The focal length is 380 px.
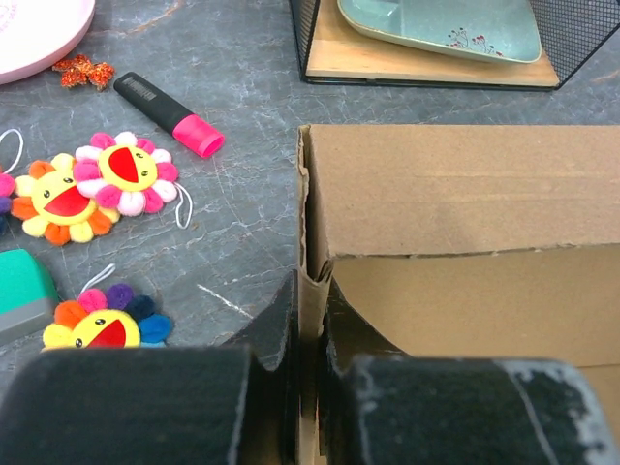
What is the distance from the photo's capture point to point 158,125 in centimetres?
31.2

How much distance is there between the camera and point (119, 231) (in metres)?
0.277

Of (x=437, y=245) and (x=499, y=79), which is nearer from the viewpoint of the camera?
(x=437, y=245)

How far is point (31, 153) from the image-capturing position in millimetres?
289

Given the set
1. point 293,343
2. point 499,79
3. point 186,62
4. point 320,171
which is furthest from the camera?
point 499,79

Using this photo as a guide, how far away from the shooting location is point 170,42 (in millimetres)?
360

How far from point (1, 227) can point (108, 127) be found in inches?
4.36

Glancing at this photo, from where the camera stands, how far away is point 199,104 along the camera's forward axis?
336mm

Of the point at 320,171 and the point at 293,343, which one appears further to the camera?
the point at 320,171

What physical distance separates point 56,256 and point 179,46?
22.4 centimetres

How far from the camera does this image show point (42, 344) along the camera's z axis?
238mm

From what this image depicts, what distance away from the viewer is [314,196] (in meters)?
0.109

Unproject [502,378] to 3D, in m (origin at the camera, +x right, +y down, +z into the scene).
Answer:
(0.016, 0.013, 0.033)

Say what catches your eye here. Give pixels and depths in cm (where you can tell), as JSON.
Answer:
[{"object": "wall", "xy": [312, 232]}, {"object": "pink marker", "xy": [169, 114], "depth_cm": 30.7}]

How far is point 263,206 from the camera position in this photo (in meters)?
0.305

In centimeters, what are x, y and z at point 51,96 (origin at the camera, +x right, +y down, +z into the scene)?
(-22.0, -11.4, 31.3)

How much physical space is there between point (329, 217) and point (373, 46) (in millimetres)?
345

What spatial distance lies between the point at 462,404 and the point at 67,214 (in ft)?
0.957
